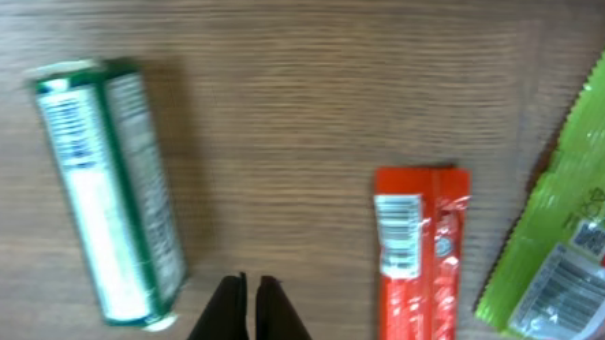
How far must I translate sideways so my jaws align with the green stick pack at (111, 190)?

left: 4.7 centimetres

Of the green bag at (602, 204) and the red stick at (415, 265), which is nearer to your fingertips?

the red stick

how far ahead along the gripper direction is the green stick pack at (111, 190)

5.5 centimetres

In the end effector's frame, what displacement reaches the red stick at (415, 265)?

right: 6.4 centimetres; down: 4.7 centimetres; forward: 6.4 centimetres

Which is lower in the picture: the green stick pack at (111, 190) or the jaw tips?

the jaw tips

